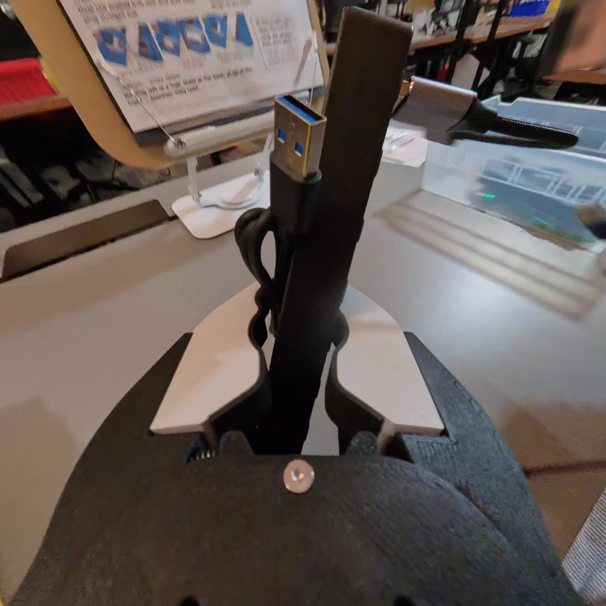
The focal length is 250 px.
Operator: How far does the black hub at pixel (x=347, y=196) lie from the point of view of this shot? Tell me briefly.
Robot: Estimated at 8cm.
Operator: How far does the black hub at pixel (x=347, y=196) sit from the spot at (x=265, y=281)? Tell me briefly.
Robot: Somewhere around 4cm.
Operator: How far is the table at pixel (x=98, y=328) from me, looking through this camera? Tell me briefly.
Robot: About 31cm.
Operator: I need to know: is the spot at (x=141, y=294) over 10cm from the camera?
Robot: Yes
